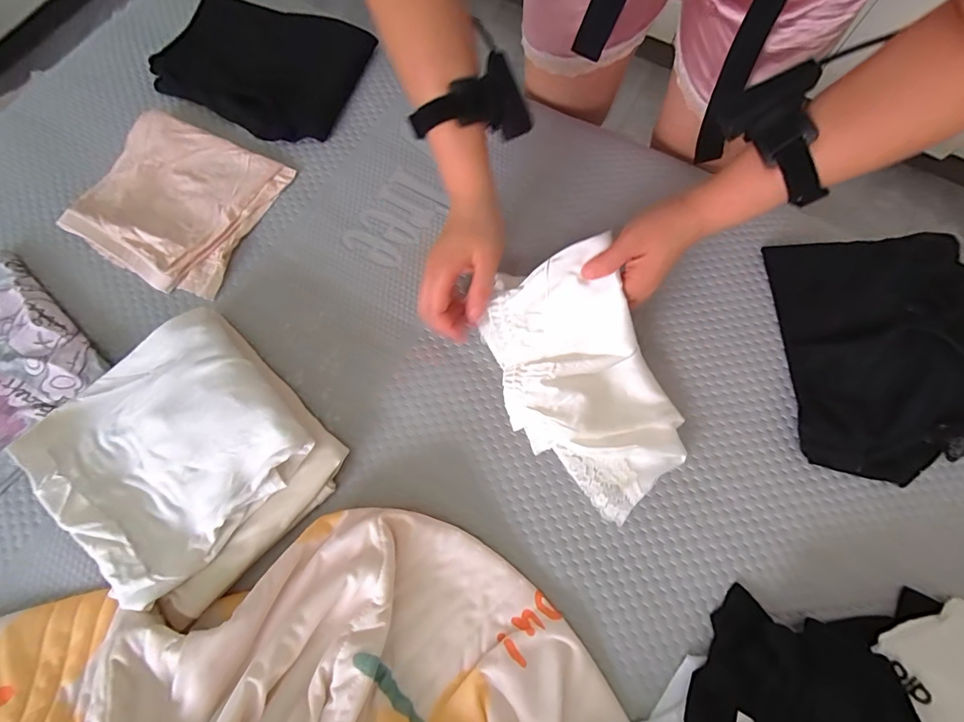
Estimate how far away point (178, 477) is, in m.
0.382
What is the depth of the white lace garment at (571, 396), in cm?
41.2
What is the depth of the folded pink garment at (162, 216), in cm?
52.9
